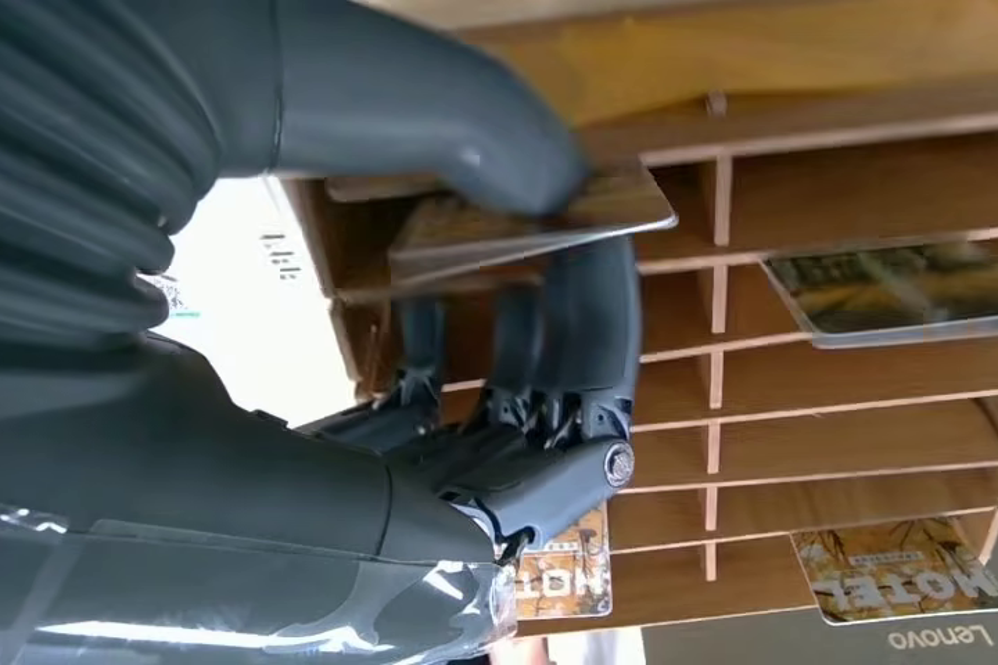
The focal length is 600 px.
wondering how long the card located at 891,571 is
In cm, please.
Somewhere around 5.2 centimetres.
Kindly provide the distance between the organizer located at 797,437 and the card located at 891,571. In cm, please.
They're about 4.8 centimetres apart.
